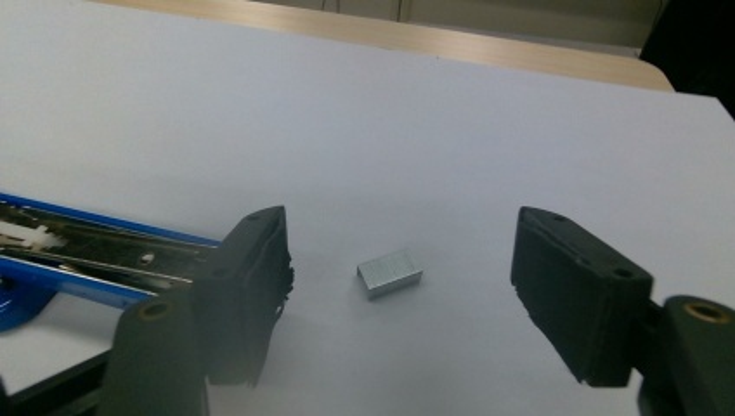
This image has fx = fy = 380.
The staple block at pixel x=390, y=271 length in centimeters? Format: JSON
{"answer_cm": 2.2}
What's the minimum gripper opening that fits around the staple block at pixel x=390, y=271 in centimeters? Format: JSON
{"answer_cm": 1.5}
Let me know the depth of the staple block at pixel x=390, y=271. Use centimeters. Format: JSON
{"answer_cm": 15.2}
